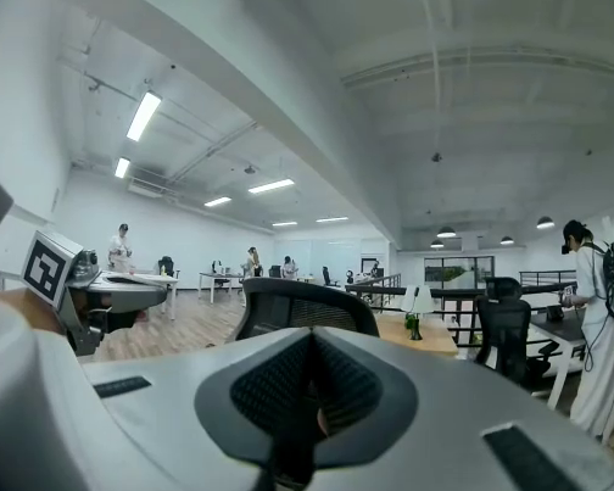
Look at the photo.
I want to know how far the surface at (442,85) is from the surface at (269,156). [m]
They're about 3.227 meters apart.

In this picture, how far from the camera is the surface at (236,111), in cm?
218.1 centimeters.

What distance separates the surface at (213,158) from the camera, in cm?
Estimated at 364.8 centimeters.

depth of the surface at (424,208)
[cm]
Approximately 510.8 centimeters.

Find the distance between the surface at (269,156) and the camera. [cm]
Somewhere near 353.1 centimeters.

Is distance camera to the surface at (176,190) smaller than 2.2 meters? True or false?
false

